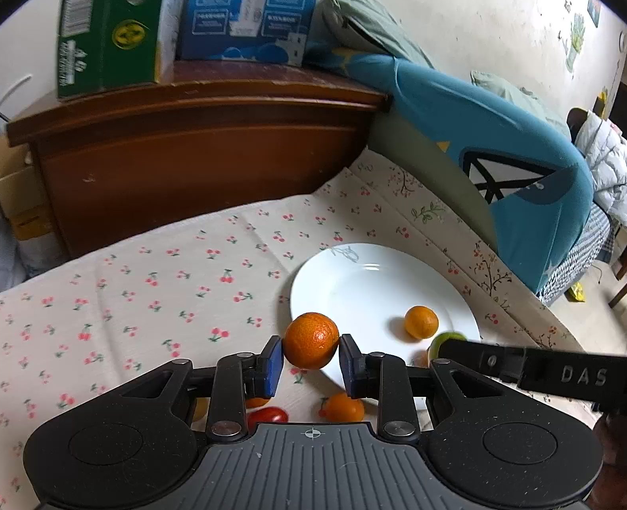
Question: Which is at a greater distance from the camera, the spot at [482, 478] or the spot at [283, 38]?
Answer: The spot at [283, 38].

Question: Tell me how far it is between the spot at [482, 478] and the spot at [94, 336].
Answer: 28.4 centimetres.

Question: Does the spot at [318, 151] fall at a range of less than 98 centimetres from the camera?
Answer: Yes.

